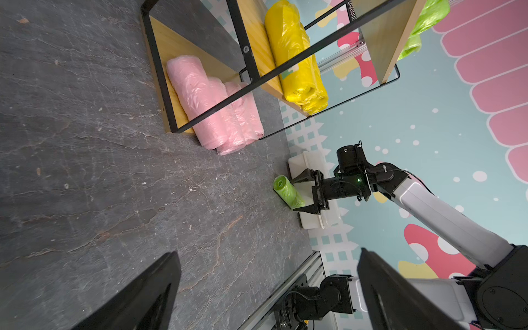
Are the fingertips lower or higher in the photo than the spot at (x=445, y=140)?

lower

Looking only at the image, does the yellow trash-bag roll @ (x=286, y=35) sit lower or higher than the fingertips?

higher

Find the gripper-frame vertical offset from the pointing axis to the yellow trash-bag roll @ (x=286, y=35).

11.9 cm up

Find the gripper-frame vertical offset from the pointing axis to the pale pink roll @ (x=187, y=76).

6.7 cm up

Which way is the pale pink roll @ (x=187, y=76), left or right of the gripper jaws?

left

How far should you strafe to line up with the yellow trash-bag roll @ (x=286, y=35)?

3.0 cm to the right

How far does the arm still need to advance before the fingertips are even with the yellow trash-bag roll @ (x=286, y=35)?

about 25.5 cm

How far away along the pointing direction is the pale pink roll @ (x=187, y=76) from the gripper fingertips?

about 25.9 cm

